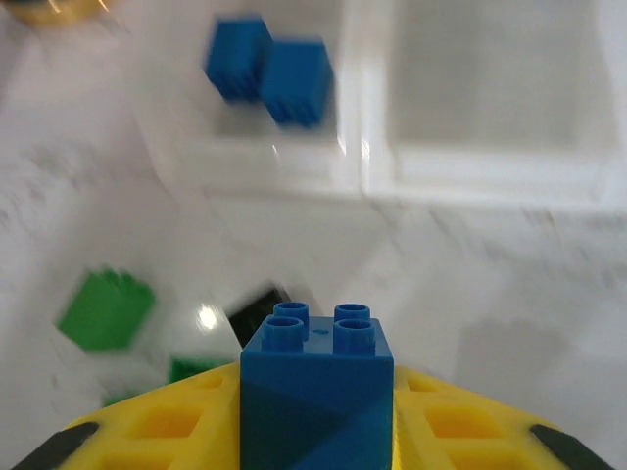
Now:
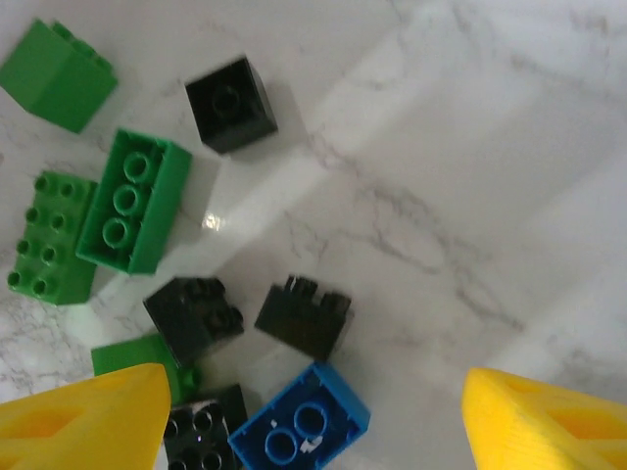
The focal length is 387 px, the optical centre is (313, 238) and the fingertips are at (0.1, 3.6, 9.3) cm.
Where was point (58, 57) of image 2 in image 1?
[111, 303]
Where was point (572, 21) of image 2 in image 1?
[525, 216]
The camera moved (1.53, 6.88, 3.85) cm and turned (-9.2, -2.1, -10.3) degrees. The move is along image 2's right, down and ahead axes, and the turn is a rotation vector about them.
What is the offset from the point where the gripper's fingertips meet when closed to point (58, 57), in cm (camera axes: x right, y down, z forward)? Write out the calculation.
Match in image 1: (111, 303)
Lens distortion: small
With the camera's turn undone = (111, 303) rotated by (9.2, 2.1, 10.3) degrees = (127, 205)
Shift in y = 205 - 57 = 148 px
Pixels from centre = 205 - 238 = -33 px
Depth = (focal length * move down - pixels from centre * move ahead) / shift = (387 * 6.88 - (-33) * 3.85) / 148 = (2662.56 - (-127.05)) / 148 = 2789.61 / 148 = 18.8 cm
Right of the camera: about -12.5 cm
Down from the camera: about -9.0 cm
Offset = (right, down, depth) - fingertips = (-12.5, -9.0, 18.8) - (0.1, 3.6, 9.3) = (-12.6, -12.6, 9.5) cm
Between the fingers? no
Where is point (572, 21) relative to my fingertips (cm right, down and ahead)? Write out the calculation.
Match in image 1: (525, 216)
Lens distortion: small
With the camera's turn undone = (525, 216) rotated by (9.2, 2.1, 10.3) degrees = (553, 193)
Shift in y = 193 - 21 = 172 px
Pixels from centre = 193 - 238 = -45 px
Depth = (focal length * move down - pixels from centre * move ahead) / shift = (387 * 6.88 - (-45) * 3.85) / 172 = (2662.56 - (-173.25)) / 172 = 2835.81 / 172 = 16.5 cm
Right of the camera: about 11.2 cm
Down from the camera: about -9.4 cm
Offset = (right, down, depth) - fingertips = (11.2, -9.4, 16.5) - (0.1, 3.6, 9.3) = (11.1, -13.0, 7.2) cm
Between the fingers? no
